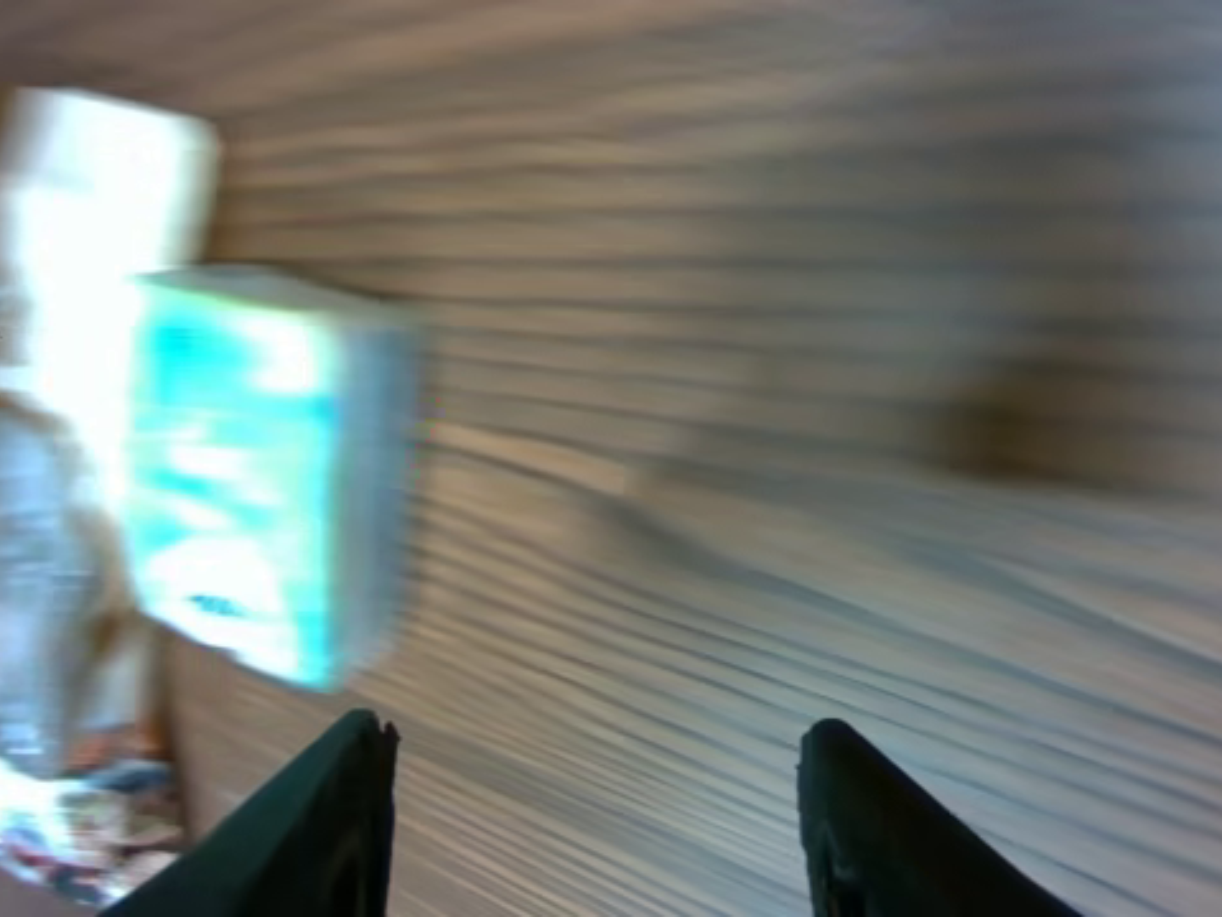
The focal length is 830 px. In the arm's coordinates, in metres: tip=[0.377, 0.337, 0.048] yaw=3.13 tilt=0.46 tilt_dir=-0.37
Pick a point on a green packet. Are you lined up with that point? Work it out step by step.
Green packet: at (271, 416)
Going straight down, the gripper lands at: (749, 582)
Error right in the picture ≈ -0.080 m
Error up in the picture ≈ 0.026 m
Picture right, in the arm's axes = (cos(yaw), sin(yaw)) = (cos(3.13), sin(3.13)) = (-1.000, 0.012)
Picture up, in the arm's axes = (-sin(yaw), cos(yaw)) = (-0.012, -1.000)
Move = error right × picture right + error up × picture up = -0.080 × (-1.000, 0.012) + 0.026 × (-0.012, -1.000) = (0.080, -0.027) m
New position = tip + move = (0.377, 0.337) + (0.080, -0.027) = (0.457, 0.310) m
Distance to move = √(0.080² + (-0.027)²) = 0.084 m
Lined up (within 0.02 m)? 0.084 ≥ 0.02, so no
